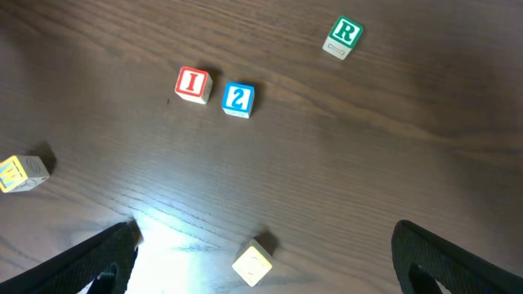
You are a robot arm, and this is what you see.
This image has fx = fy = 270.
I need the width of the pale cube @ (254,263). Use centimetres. 3.5 centimetres, roughly.
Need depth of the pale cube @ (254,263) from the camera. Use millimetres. The camera is 266 millimetres from the pale cube @ (254,263).
